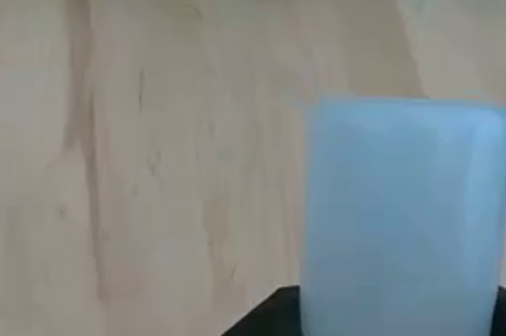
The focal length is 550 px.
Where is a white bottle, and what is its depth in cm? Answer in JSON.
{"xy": [410, 156], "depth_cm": 8.1}
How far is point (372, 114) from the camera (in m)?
0.082
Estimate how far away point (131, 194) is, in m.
0.253
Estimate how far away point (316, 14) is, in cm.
33.9
